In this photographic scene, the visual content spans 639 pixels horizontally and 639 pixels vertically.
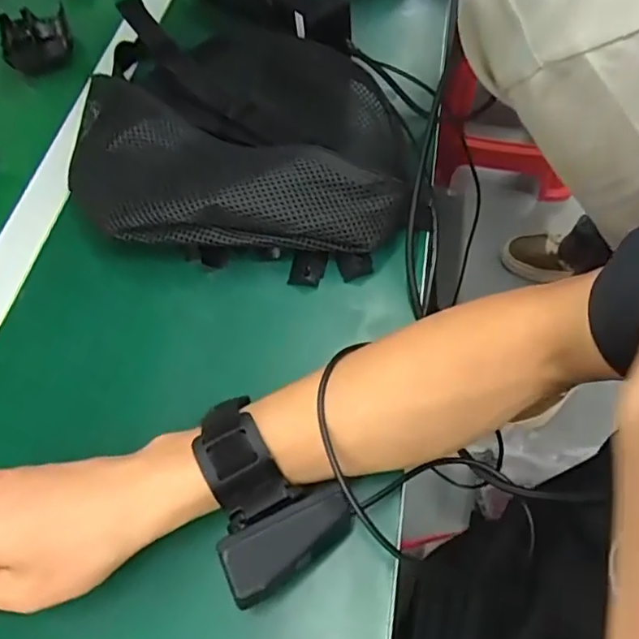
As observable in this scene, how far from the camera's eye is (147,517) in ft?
0.969

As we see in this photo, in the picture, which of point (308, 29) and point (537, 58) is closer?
point (537, 58)

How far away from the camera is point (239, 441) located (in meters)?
0.304

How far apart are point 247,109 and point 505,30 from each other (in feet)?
0.877

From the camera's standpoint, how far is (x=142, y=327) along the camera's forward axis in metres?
0.413

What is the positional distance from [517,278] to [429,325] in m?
0.955

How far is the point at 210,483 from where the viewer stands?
0.981 feet

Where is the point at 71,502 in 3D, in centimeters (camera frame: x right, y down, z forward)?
(-12.2, 9.0, 29.2)

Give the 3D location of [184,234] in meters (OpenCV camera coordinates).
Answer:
(-0.094, -0.060, 0.400)

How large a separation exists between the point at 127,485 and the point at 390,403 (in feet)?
0.459

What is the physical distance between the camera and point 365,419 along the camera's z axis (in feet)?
0.985

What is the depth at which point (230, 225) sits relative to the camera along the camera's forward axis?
40.4 centimetres

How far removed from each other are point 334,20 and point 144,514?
38.1cm

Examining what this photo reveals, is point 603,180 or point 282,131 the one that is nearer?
point 603,180

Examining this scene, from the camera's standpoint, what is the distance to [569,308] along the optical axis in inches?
11.27

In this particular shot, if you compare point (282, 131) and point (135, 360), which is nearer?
point (135, 360)

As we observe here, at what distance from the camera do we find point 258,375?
16.18 inches

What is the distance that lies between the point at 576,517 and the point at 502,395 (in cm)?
7.4

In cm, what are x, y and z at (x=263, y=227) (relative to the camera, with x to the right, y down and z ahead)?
(-3.9, -6.4, 39.8)

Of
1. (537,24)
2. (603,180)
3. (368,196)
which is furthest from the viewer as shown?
(368,196)

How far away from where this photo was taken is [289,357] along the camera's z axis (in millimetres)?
405

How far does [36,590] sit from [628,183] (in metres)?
0.381

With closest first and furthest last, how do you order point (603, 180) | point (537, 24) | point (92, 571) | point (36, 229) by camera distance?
point (537, 24) → point (92, 571) → point (603, 180) → point (36, 229)
